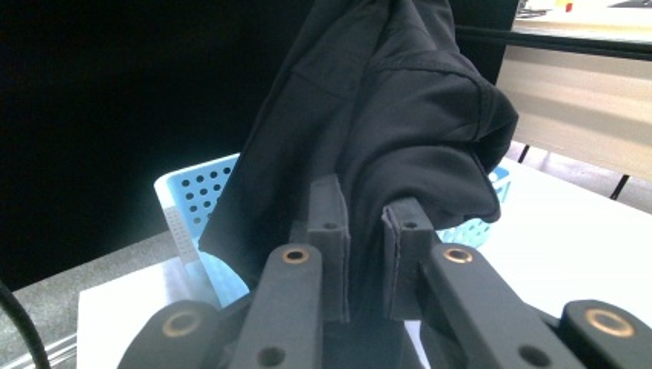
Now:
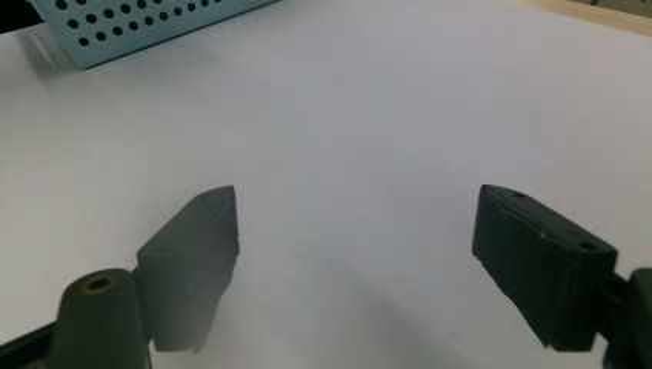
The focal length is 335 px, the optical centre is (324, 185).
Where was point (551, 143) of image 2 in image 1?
out of view
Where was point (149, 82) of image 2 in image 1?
out of view
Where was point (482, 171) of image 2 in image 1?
out of view
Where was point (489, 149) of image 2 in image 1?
out of view
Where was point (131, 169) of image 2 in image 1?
out of view
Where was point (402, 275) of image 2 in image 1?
out of view
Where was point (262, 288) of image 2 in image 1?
out of view
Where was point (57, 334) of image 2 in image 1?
on the gripper
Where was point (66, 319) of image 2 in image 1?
on the gripper
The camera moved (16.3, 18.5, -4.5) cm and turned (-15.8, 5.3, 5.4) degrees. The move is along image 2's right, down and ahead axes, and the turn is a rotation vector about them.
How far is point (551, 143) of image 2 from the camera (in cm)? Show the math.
Match in image 1: out of view, so can't triangulate
Depth ≈ 20.7 cm
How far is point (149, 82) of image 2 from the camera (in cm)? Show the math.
Match in image 1: out of view, so can't triangulate
Depth ≈ 28.8 cm
